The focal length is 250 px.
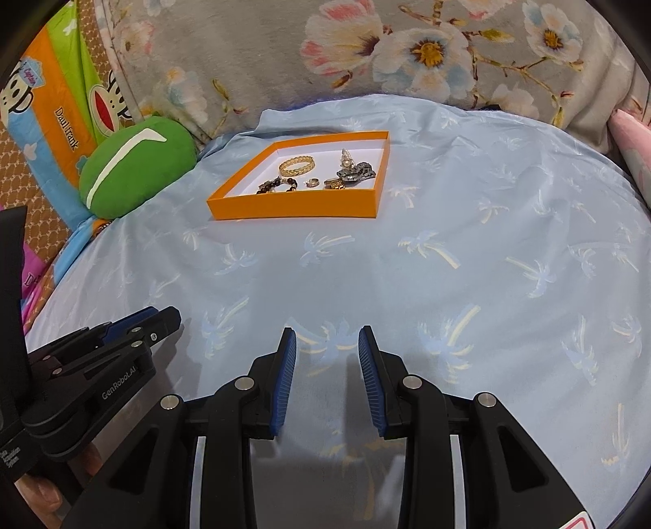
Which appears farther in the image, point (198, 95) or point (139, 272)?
point (198, 95)

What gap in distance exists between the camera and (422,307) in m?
0.157

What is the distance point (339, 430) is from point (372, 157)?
1.159 feet

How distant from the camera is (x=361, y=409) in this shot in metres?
0.119

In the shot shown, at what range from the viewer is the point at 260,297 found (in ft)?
0.627

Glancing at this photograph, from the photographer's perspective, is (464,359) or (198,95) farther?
(198,95)

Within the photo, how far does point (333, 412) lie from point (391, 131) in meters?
0.429

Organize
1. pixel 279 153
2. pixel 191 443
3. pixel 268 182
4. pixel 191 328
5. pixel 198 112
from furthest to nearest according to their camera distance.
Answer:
pixel 198 112, pixel 279 153, pixel 268 182, pixel 191 328, pixel 191 443

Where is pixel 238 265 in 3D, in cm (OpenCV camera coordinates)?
(-8.2, -0.8, 22.4)

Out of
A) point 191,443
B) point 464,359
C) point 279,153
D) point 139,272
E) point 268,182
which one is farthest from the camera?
point 279,153

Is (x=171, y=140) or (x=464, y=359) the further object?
(x=171, y=140)

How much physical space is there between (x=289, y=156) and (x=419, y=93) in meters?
0.319

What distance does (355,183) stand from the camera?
0.972 feet

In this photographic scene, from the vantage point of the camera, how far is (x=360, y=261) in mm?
200

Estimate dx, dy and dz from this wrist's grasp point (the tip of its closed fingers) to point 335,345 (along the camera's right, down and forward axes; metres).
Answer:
(0.004, 0.007, 0.022)

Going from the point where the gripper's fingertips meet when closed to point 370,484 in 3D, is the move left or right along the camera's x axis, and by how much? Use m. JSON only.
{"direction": "right", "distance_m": 0.020}

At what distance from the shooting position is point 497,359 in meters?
0.119

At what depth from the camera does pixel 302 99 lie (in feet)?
1.579

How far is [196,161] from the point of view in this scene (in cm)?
58.6

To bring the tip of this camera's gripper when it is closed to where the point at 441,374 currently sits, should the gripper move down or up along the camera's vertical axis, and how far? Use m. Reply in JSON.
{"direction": "down", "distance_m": 0.020}

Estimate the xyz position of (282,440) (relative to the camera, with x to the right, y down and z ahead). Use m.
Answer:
(-0.024, 0.089, 0.113)

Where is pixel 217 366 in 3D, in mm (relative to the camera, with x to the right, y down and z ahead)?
(-74, 63, 152)

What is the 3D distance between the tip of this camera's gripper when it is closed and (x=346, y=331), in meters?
0.030

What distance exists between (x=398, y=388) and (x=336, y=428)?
0.060 metres

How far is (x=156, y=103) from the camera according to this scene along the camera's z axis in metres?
0.479

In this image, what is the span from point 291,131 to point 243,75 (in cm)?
20.5

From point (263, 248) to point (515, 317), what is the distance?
0.725 feet
